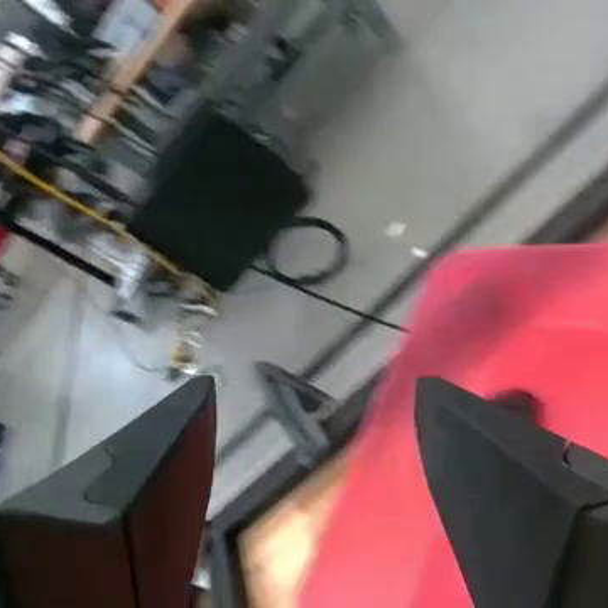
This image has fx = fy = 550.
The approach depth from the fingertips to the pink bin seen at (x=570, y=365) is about 0.158 m.
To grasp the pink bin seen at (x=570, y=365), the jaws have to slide right.
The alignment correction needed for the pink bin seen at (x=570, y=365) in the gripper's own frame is 0.145 m right and 0.068 m down.
